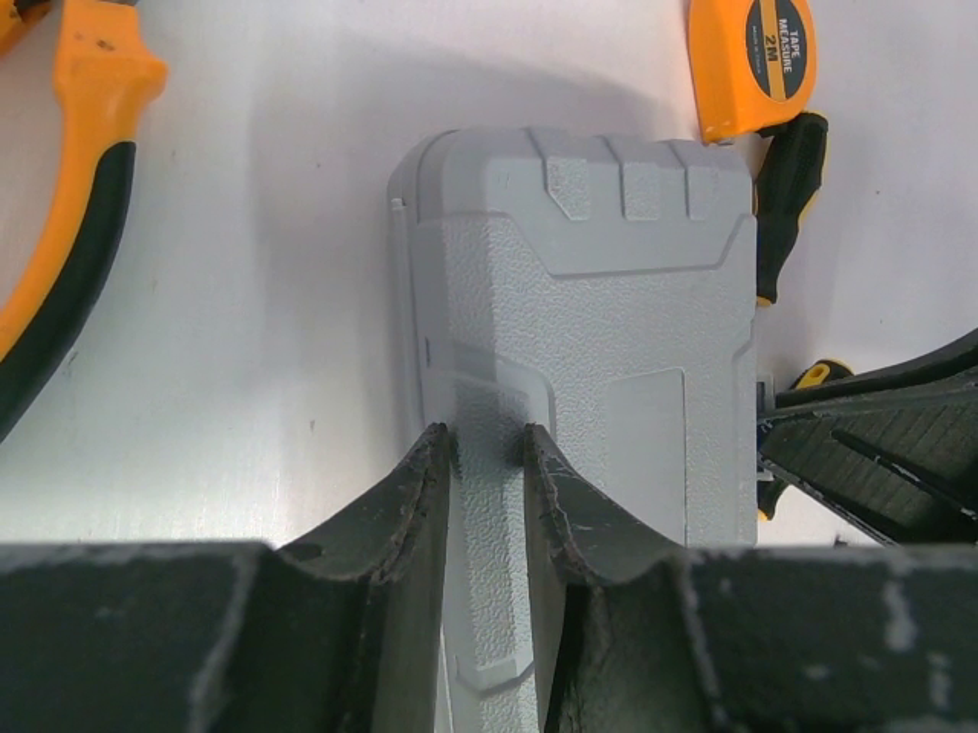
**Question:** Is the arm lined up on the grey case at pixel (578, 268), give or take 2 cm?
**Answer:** No

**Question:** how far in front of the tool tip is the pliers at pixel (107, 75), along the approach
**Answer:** Approximately 1.7 in.

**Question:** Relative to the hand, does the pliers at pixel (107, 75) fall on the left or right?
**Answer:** For the pliers at pixel (107, 75), it's left.

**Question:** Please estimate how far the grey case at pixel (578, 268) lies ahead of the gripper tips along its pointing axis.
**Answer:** Close to 1.5 in.

